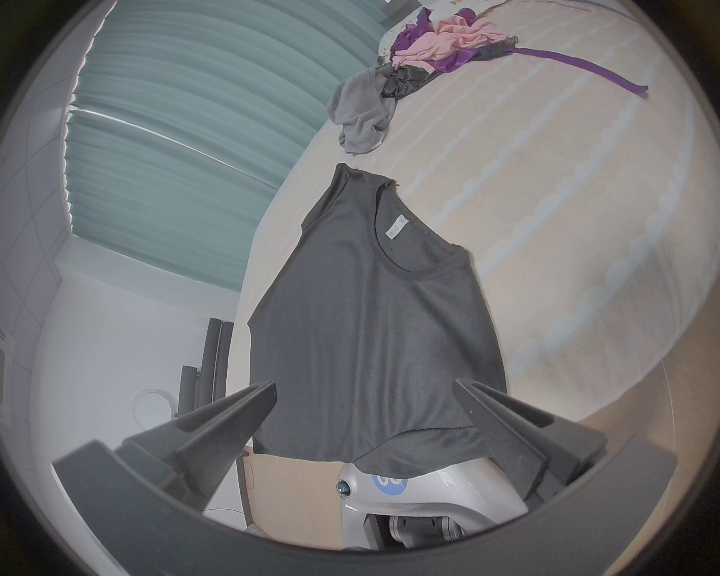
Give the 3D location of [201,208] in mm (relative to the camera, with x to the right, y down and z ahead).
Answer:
(-1514, -750, 1447)

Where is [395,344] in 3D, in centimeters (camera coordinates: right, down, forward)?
(3.6, 5.8, 19.1)

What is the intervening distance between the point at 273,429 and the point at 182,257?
97.11 inches

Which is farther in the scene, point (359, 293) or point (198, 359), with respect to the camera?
point (198, 359)

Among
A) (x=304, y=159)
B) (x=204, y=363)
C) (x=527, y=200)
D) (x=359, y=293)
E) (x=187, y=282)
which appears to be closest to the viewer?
(x=527, y=200)

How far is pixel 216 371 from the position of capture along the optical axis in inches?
69.82

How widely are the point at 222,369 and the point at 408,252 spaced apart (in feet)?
8.066

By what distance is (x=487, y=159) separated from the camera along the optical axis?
163mm

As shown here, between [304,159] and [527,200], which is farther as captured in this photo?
[304,159]

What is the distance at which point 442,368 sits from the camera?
148 millimetres

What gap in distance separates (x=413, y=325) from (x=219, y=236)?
2276 millimetres

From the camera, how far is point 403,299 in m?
0.201

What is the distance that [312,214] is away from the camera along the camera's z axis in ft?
1.370

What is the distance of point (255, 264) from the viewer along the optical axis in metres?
0.949

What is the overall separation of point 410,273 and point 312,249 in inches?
10.02

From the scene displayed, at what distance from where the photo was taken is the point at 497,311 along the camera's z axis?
0.427ft

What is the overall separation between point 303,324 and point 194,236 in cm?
219.2

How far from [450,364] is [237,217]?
210.2cm

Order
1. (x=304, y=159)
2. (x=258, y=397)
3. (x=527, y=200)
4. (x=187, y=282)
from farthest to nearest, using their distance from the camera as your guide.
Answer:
(x=187, y=282) → (x=304, y=159) → (x=527, y=200) → (x=258, y=397)

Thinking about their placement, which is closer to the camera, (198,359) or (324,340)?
(324,340)

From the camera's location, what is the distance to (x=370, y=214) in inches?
11.16

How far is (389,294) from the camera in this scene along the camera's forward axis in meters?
0.217

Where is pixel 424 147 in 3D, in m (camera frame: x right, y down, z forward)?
(0.095, -0.207, 0.242)
